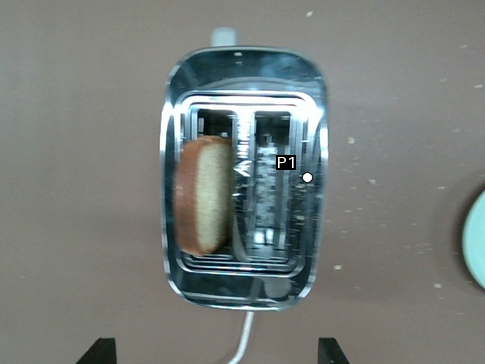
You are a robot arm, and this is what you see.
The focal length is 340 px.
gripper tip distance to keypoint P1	19.1 cm.
